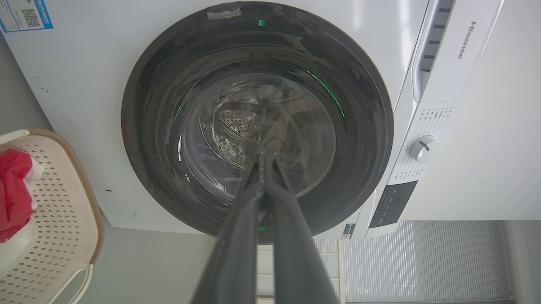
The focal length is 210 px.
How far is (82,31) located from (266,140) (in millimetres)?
384

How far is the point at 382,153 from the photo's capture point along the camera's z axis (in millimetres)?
372

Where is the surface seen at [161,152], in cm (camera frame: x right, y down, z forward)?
(-22.1, 1.6, 42.1)

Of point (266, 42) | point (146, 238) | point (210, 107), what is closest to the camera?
point (266, 42)

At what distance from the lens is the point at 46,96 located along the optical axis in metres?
0.410

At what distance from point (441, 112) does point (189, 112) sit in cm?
48.0

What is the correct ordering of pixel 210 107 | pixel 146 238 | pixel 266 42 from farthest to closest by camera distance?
pixel 146 238, pixel 210 107, pixel 266 42

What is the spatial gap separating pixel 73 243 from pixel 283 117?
20.61 inches

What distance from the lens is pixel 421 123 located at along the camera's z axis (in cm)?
39.4

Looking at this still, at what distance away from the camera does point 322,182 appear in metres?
0.442

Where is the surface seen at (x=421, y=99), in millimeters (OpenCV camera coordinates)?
(273, -80, 367)

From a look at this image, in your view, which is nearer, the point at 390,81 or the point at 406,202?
the point at 390,81

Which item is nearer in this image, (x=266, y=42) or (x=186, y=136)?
(x=266, y=42)

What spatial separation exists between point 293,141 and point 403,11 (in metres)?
0.285

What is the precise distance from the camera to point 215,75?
1.140 ft

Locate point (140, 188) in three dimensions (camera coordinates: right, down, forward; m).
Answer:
(-0.331, 0.113, 0.525)

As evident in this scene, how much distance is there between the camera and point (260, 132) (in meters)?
0.462

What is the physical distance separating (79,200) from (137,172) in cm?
12.5

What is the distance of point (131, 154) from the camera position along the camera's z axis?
0.415m

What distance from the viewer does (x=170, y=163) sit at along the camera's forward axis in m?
0.436

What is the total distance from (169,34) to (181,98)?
0.346 feet

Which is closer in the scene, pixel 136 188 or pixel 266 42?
pixel 266 42

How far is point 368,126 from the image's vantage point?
353 millimetres
